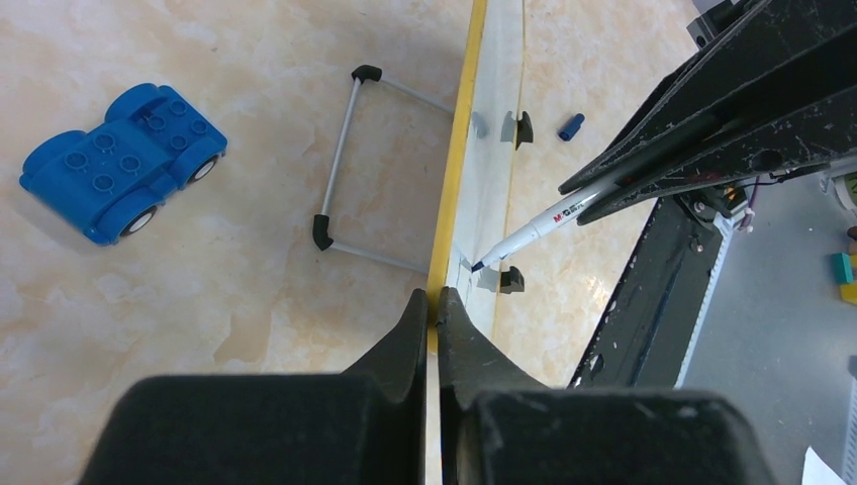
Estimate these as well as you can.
1. Which way is the blue toy car, left or right of the gripper jaws? Return JSON.
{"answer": "left"}
2. Forward gap along the approach axis between gripper tips and the blue toy car? Answer in centimetres. Return JSON.
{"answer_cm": 8.9}
